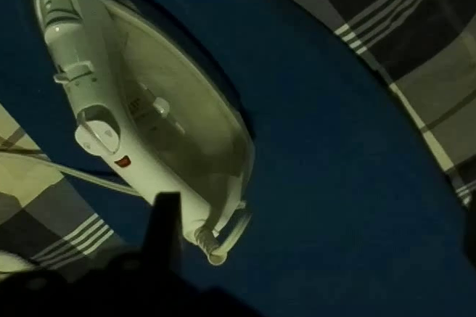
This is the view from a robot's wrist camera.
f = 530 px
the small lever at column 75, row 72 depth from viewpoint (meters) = 0.367
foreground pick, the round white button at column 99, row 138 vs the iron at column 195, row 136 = round white button
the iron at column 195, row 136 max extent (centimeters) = 22.6
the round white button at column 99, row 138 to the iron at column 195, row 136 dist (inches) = 4.6
